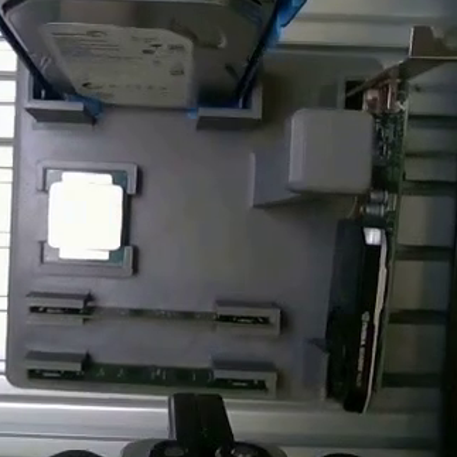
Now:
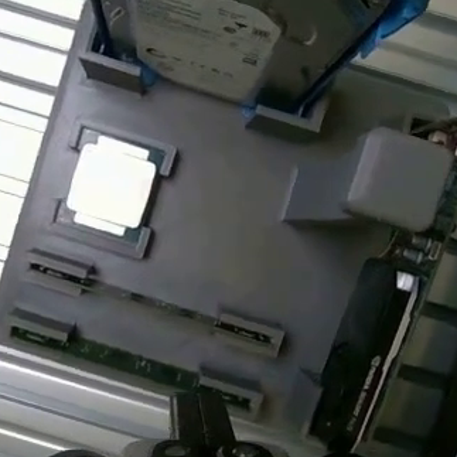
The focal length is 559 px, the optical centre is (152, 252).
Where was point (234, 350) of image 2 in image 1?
[239, 337]
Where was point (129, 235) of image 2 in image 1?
[114, 257]
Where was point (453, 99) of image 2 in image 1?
[384, 52]
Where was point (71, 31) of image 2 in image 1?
[12, 83]
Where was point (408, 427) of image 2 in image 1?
[422, 368]
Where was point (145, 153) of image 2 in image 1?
[108, 178]
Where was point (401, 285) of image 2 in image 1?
[370, 240]
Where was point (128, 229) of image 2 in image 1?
[111, 252]
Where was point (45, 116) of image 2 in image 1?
[9, 167]
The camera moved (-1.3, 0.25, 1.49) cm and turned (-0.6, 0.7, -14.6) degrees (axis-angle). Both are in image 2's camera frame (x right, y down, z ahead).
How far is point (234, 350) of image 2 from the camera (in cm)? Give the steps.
Same point in image 1: (239, 337)
Lens distortion: small
Corrected for the turn = (239, 337) rotated by (0.6, -0.7, 14.6) degrees = (209, 349)
Shift in x = 209 - 234 = -25 px
Pixels from centre = 209 - 152 = 57 px
Depth = (focal length * move right - pixels from centre * move ahead) / shift = (559 * (-1.3) - 57 * 1.49) / (-25) = (-726.7 - 84.93) / (-25) = -811.63 / (-25) = 32.5 cm
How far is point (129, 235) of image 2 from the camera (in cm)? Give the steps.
Same point in image 1: (114, 257)
Lens distortion: small
Corrected for the turn = (114, 257) rotated by (0.6, -0.7, 14.6) degrees = (108, 241)
Shift in x = 108 - 129 = -21 px
Pixels from centre = 108 - 152 = -44 px
Depth = (focal length * move right - pixels from centre * move ahead) / shift = (559 * (-1.3) - (-44) * 1.49) / (-21) = (-726.7 - (-65.56)) / (-21) = -661.14 / (-21) = 31.5 cm
